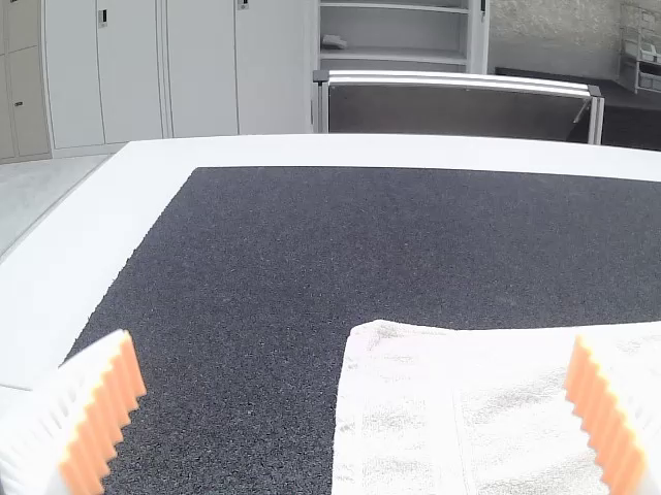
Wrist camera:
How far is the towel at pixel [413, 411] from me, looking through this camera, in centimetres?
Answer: 39.1cm.
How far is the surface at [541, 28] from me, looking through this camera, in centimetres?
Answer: 364.3cm.
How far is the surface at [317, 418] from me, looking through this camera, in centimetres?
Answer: 38.4cm.
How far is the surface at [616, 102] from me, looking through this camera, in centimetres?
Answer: 306.0cm.
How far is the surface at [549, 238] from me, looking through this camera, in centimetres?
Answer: 65.7cm.
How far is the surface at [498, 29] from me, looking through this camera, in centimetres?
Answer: 365.5cm.
